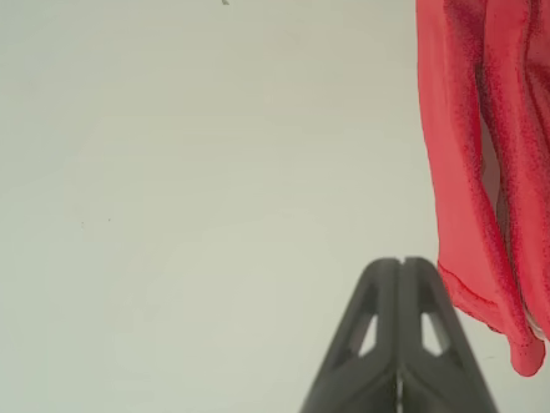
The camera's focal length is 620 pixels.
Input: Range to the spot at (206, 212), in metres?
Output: about 0.583 metres
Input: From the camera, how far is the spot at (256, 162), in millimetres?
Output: about 578 millimetres
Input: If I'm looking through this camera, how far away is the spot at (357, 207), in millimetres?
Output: about 574 millimetres
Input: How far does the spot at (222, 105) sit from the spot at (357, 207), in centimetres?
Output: about 14.9 centimetres
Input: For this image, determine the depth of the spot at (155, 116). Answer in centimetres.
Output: about 57.2 centimetres
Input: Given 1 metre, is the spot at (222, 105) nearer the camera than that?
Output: yes
